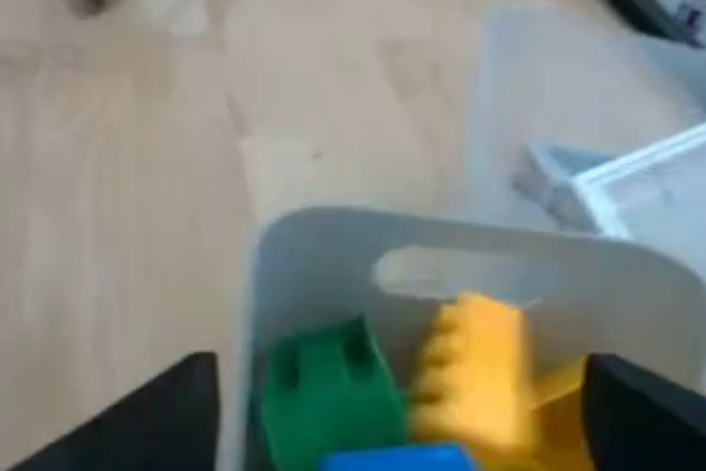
How big is the sideways gap from the hand to the green block near x=326, y=397, and which way? Tell me briefly. Answer: Close to 1.4 cm to the left.
how far ahead along the gripper direction is the green block near x=326, y=397
Answer in a sentence. Answer: It's 5.3 cm.
To get the green block near x=326, y=397 straight ahead of the gripper, up or down in its camera view? Answer in a sentence. Answer: Camera frame says down.
